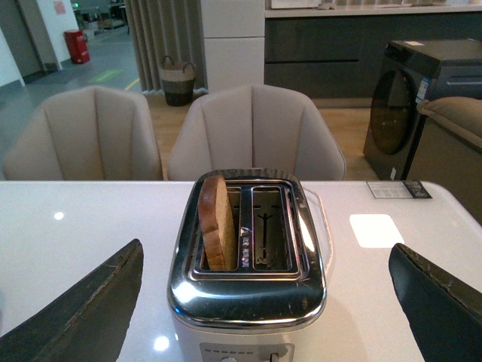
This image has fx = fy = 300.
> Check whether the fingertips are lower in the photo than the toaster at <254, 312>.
No.
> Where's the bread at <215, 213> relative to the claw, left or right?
The side of the gripper that the bread at <215, 213> is on is the left.
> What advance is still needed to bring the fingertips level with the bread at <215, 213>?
Along the gripper's pointing direction, the bread at <215, 213> lies ahead of the fingertips by 17.7 cm.
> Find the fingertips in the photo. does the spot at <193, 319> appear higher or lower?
The spot at <193, 319> is lower in the photo.
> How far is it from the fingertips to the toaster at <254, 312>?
Distance from the fingertips to the toaster at <254, 312>: 17.5 cm.
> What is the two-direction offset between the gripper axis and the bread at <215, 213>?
Aligning the claw with the bread at <215, 213> in gripper coordinates takes 3.5 cm left and 11.1 cm down.
